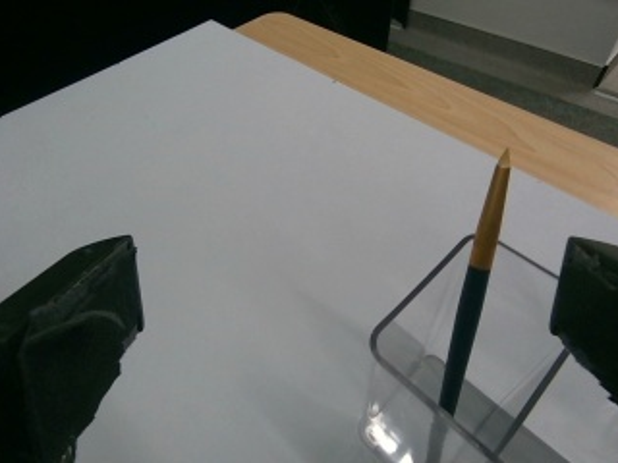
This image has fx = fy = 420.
sensor-to-pencil at <474, 290> distance:
14.2 cm
sensor-to-pixel <259, 80> distance:
40.1 cm
distance from the pencil at <474, 290> to pixel <367, 74>:
34.5 cm
camera-to-pixel <555, 80> distance:
149.0 cm
distance camera to pixel <481, 132>:
36.7 cm
